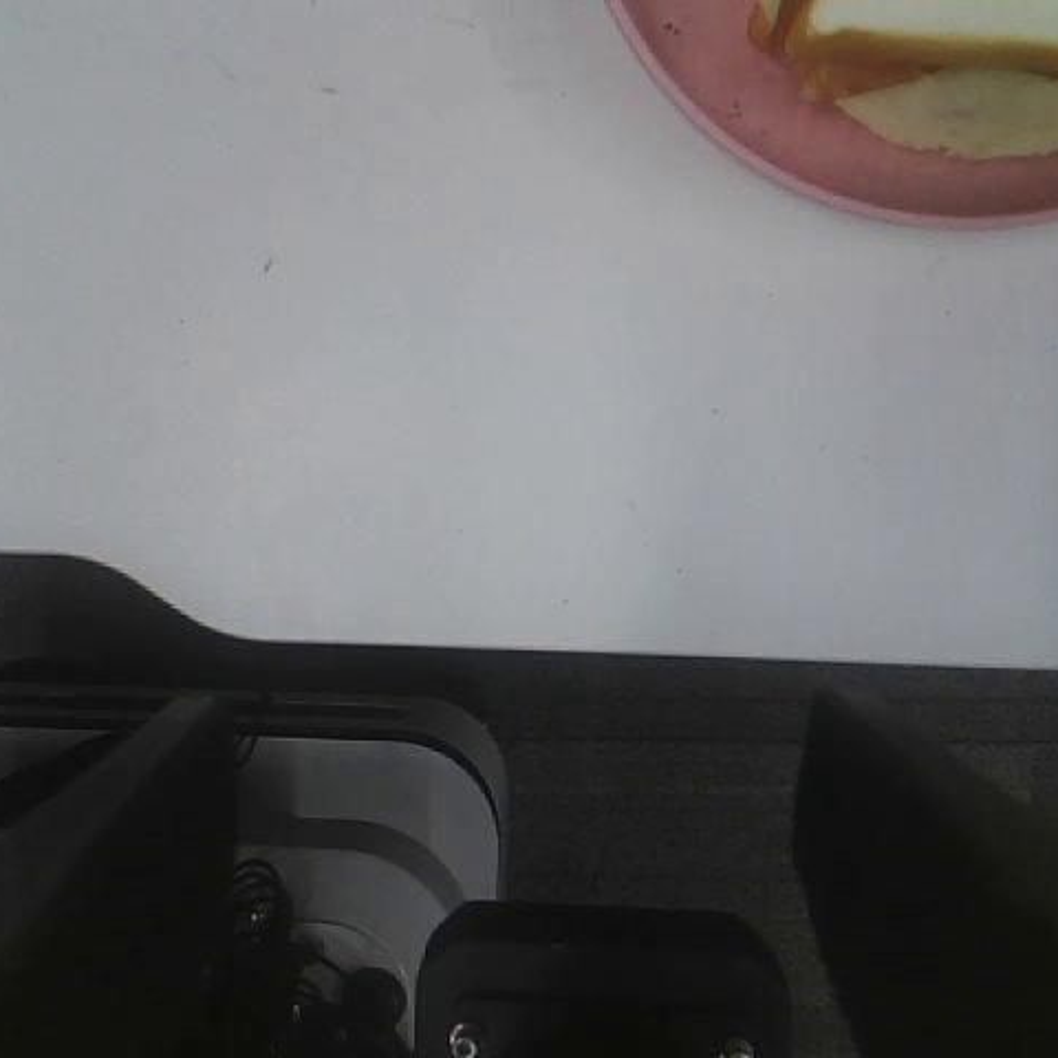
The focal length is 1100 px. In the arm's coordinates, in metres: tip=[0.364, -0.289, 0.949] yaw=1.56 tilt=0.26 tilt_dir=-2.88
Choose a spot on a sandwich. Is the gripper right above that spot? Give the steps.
Sandwich: pixel (1001, 34)
Where the gripper would land: (547, 517)
Offset right in the image ≈ 0.105 m
Offset up in the image ≈ 0.122 m
Image right, in the arm's axes = (cos(yaw), sin(yaw)) = (cos(1.56), sin(1.56)) = (0.011, 1.000)
Image up, in the arm's axes = (-sin(yaw), cos(yaw)) = (-1.000, 0.011)
Move = offset right × image right + offset up × image up = 0.105 × (0.011, 1.000) + 0.122 × (-1.000, 0.011) = (-0.121, 0.106) m
New position = tip + move = (0.364, -0.289) + (-0.121, 0.106) = (0.243, -0.183) m
Length of the move = √((-0.121)² + 0.106²) = 0.161 m
Lined up (within 0.02 m)? 0.161 ≥ 0.02, so no
